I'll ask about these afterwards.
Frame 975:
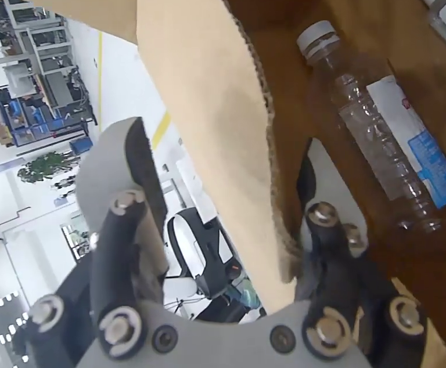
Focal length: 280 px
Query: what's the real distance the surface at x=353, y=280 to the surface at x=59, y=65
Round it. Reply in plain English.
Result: 5.9 m
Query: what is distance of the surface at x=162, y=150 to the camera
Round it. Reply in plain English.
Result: About 2.7 m from the camera.
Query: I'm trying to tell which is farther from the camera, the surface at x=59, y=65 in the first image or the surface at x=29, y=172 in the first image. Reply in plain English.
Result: That would be the surface at x=29, y=172 in the first image.
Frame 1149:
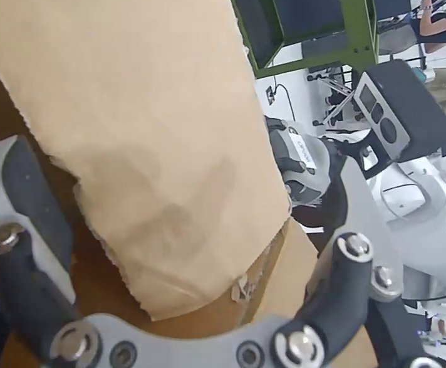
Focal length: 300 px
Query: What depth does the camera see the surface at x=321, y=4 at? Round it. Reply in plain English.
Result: Depth: 1.1 m.
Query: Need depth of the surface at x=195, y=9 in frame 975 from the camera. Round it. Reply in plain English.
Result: 0.1 m or so.
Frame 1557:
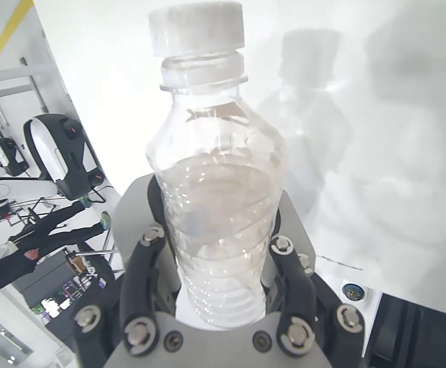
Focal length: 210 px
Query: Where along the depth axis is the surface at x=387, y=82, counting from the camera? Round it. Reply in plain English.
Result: About 0.1 m from the camera.
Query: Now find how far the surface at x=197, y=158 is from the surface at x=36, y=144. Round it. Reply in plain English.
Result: 2.0 m or so.
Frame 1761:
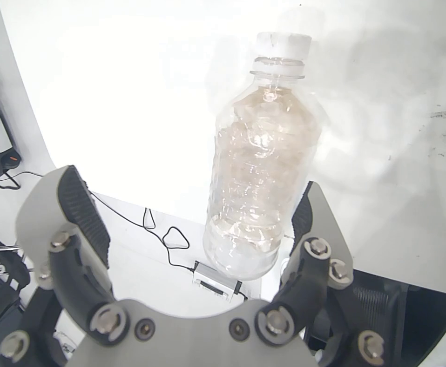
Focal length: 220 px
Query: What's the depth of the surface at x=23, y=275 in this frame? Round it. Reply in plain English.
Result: 1.4 m from the camera.
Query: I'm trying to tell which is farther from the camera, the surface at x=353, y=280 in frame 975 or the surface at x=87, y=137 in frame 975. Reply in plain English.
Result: The more distant is the surface at x=87, y=137 in frame 975.
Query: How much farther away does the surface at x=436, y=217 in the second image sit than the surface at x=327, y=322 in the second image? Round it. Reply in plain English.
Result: The surface at x=436, y=217 in the second image is farther by 0.3 m.
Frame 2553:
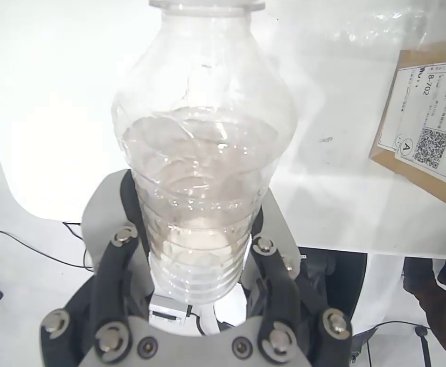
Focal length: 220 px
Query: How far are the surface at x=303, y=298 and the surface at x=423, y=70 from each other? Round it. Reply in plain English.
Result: Straight line: 0.2 m.
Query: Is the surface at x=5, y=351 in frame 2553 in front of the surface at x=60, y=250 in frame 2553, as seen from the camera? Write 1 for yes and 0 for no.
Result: 0
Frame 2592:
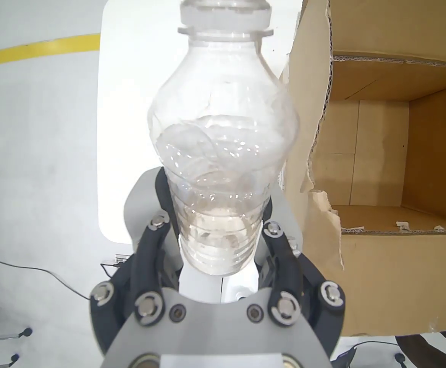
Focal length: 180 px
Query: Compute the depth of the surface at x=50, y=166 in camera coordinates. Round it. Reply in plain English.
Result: Somewhere near 1.1 m.
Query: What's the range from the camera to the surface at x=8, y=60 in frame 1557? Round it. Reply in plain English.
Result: 1.8 m.
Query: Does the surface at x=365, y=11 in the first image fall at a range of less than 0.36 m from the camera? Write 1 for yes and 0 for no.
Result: 1
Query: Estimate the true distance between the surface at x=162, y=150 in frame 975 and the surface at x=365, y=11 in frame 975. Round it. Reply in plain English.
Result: Around 2.6 m.
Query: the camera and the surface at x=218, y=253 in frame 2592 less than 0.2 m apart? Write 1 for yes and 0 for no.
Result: 1
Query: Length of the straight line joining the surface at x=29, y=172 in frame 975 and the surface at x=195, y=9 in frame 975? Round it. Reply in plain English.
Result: It's about 7.0 m.
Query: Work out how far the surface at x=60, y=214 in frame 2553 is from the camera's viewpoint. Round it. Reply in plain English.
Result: I'd estimate 0.3 m.
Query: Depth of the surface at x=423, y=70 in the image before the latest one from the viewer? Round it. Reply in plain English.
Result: Around 0.2 m.
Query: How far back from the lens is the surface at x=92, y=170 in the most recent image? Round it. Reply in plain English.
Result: It's about 1.1 m away.
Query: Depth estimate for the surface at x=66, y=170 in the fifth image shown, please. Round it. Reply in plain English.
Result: 0.3 m, roughly.
